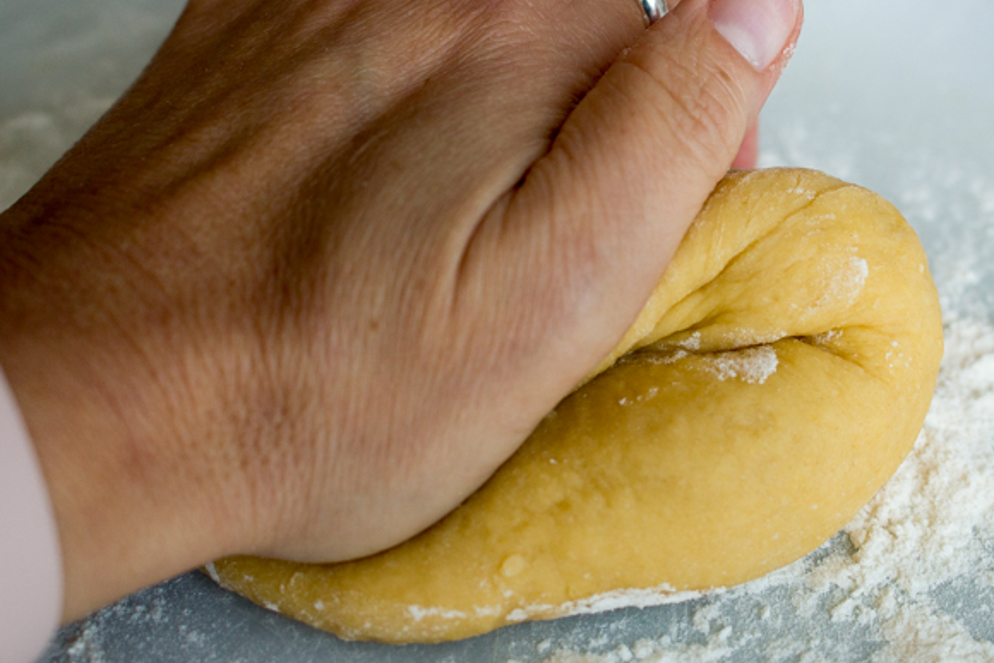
Guess how far the dough seen at (681, 432) is from the lens. I need it in cm.
23.6 centimetres

Along the viewing direction, how far away is the spot at pixel (708, 473)? I need it in cm.
23.4 centimetres

How far away does the spot at pixel (484, 336) sit from the point where this was shot? I need it in cm.
21.3 centimetres

How much is the distance from the dough seen at (681, 432) to the spot at pixel (172, 297)? I need it in cm.
8.5 centimetres

How far is the spot at pixel (436, 393) from where the picture was taken? I need it in cm.
21.4 centimetres

Range to the spot at pixel (172, 297)? I need it in cm.
21.5 centimetres

If you measured straight from the spot at pixel (484, 336) to the spot at pixel (436, 393) with a ruler, what would you get? I need it in cm.
1.1 centimetres

